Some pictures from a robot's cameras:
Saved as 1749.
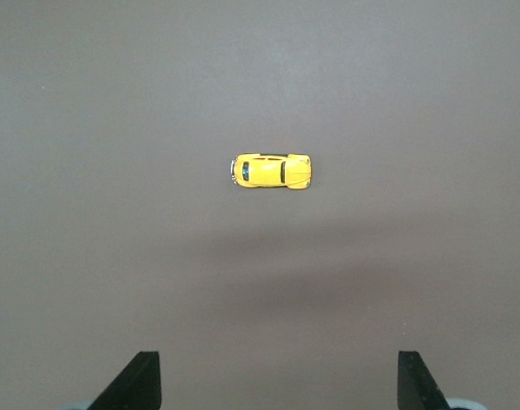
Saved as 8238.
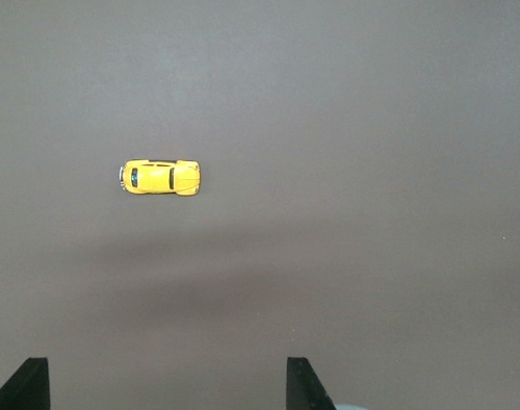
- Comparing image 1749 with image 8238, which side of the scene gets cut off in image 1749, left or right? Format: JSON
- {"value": "right"}
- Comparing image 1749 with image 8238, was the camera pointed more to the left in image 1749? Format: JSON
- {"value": "yes"}
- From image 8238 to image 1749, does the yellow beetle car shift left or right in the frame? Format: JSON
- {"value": "right"}
